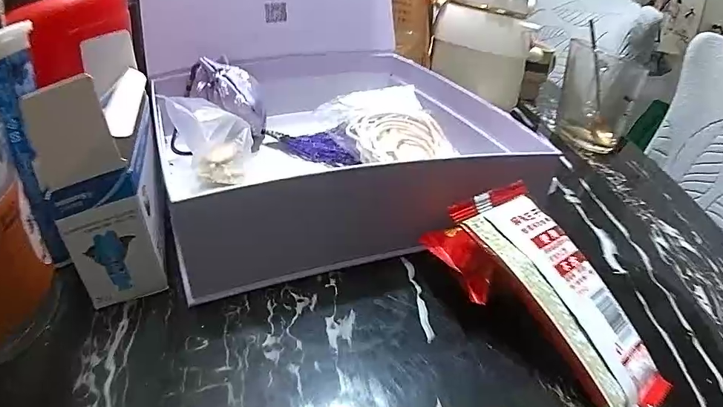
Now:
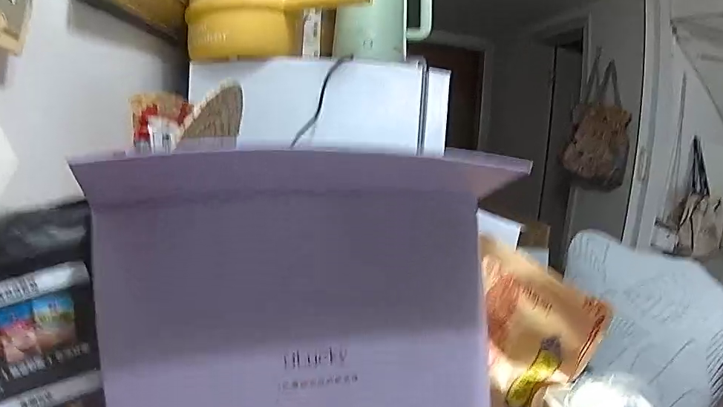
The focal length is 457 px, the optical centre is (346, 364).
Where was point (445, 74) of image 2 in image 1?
out of view
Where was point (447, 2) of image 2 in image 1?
out of view
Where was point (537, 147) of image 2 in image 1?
out of view
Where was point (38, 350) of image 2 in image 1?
out of view
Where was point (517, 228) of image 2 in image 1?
out of view
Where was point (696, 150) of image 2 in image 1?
out of view
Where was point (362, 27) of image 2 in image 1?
out of view
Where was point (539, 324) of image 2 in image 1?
out of view
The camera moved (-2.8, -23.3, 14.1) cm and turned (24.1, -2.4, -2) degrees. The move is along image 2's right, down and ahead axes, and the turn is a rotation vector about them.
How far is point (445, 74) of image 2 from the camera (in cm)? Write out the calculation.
In image 1: out of view, so can't triangulate
Depth ≈ 74.8 cm
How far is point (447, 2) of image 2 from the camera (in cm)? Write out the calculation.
In image 1: out of view, so can't triangulate
Depth ≈ 213.0 cm
